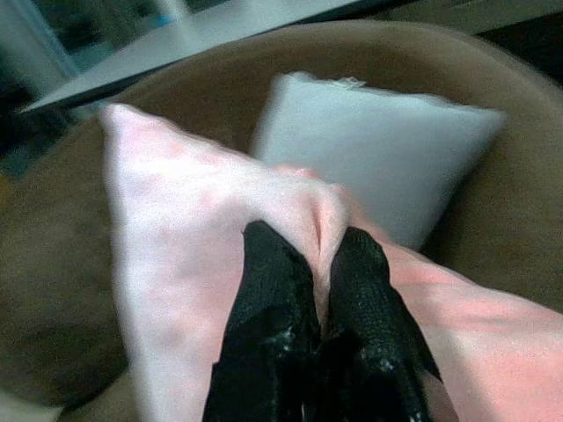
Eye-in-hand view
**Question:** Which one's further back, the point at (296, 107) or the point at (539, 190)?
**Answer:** The point at (296, 107).

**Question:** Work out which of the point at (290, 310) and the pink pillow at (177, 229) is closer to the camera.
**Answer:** The point at (290, 310).

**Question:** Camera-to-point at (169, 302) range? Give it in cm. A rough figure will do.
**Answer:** 13 cm.

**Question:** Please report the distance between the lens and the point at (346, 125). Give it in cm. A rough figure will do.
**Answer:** 38 cm.

